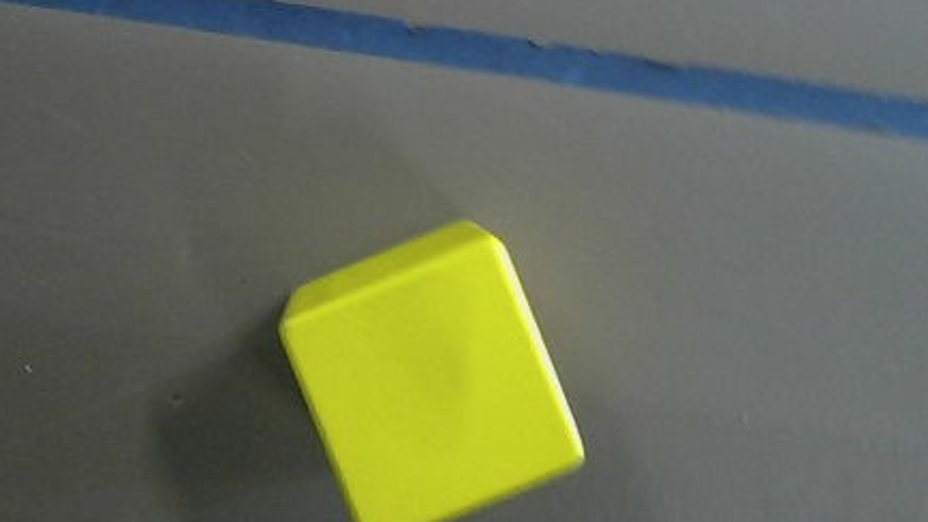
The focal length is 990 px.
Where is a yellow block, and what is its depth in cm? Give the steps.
Location: (418, 356)
Edges: (319, 425), (539, 336)
Size in the image = sqrt((539 - 319)**2 + (425 - 336)**2) = 237 px
Real size ~ 4.8 cm
Distance = focal length * real size / size in the image = 990 * 4.8 / 237 = 20.1 cm
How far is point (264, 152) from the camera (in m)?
0.25
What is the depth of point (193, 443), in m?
0.25
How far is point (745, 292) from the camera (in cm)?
25.5
